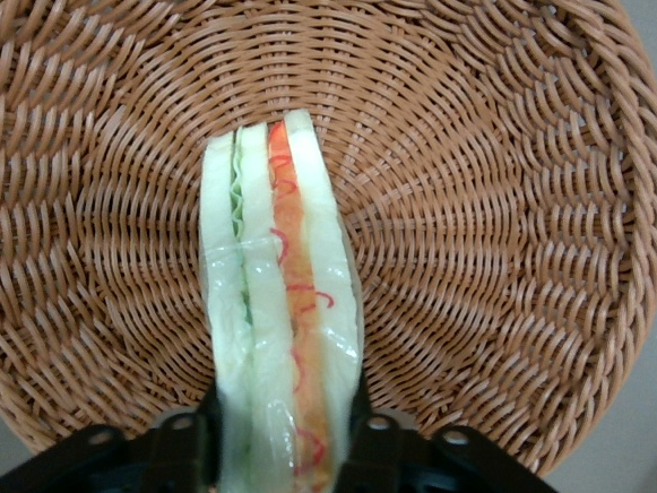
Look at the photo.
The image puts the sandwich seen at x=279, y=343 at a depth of 13.8 centimetres.
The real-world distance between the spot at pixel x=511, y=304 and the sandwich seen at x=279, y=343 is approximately 13.5 centimetres.
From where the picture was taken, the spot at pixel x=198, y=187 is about 21.1 centimetres away.
